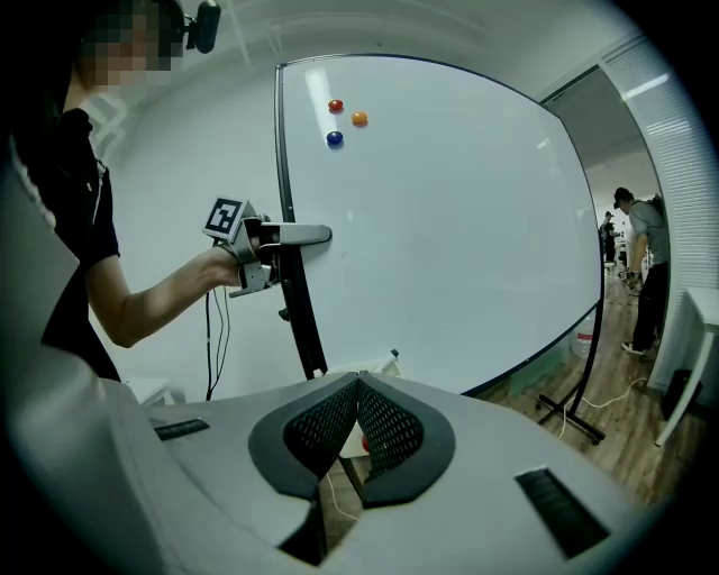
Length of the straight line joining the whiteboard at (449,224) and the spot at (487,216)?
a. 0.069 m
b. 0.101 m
b.
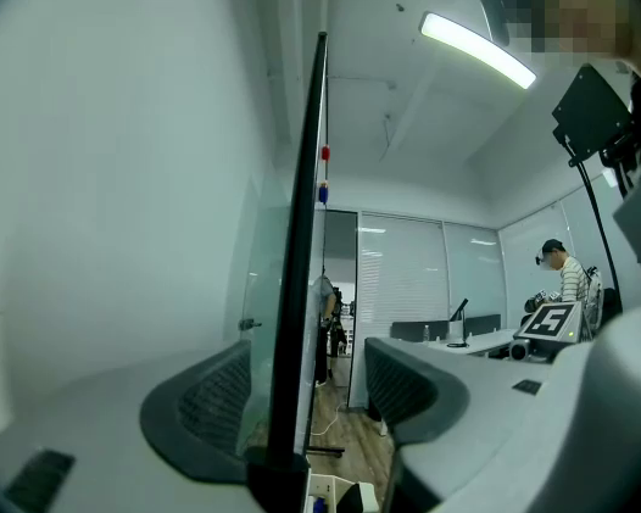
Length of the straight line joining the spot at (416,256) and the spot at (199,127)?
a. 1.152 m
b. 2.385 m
b.
